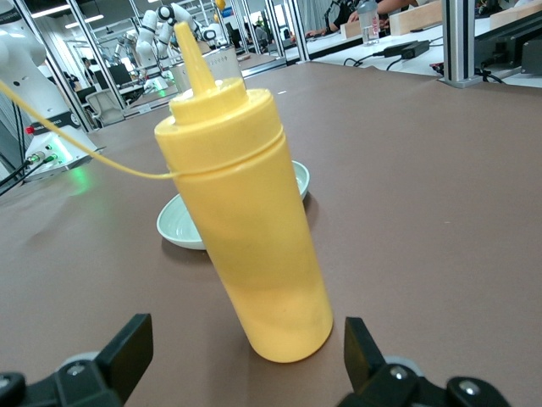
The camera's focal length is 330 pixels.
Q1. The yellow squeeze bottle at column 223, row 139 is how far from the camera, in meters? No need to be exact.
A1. Close to 0.14 m.

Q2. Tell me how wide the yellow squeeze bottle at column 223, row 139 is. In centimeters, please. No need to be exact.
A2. 6 cm, roughly.

